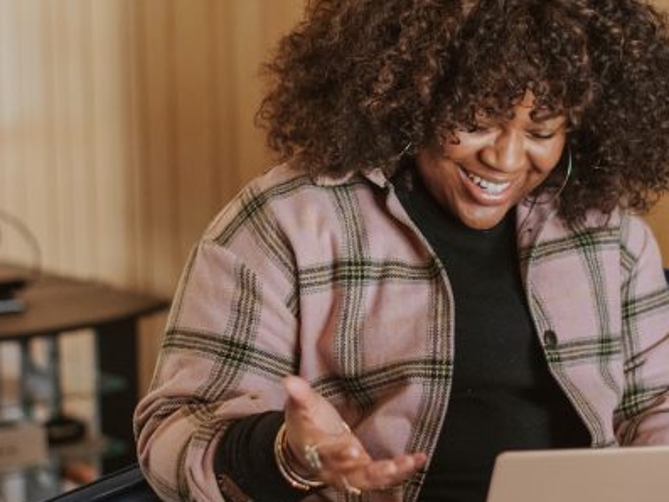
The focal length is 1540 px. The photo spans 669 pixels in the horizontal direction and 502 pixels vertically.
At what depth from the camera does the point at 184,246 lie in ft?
10.8

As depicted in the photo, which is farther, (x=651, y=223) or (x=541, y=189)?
(x=651, y=223)

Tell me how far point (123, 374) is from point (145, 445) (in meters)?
1.59

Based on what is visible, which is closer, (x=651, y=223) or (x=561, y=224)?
(x=561, y=224)

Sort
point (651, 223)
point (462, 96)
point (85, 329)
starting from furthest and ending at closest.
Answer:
1. point (85, 329)
2. point (651, 223)
3. point (462, 96)

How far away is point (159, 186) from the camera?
11.0 feet

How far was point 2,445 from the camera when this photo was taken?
3245 mm

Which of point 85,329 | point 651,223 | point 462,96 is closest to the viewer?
point 462,96

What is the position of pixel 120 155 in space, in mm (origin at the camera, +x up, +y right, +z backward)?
(213, -477, -3446)

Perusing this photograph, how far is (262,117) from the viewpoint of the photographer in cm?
196

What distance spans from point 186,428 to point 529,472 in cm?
45

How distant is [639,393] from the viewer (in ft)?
6.14

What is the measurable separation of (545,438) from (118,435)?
5.54ft

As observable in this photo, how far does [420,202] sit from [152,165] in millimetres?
1598

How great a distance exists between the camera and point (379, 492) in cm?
173

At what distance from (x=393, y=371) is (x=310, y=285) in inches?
5.3

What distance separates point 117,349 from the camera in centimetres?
322

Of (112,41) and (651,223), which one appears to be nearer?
(651,223)

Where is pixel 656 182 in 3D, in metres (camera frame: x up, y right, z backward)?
(0.08, 0.40, -1.89)

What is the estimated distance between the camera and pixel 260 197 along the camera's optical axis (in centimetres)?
178

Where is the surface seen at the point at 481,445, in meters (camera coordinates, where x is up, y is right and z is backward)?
(-0.22, 0.17, -1.75)

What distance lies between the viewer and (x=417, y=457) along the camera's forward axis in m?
1.42

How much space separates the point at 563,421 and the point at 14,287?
180 centimetres
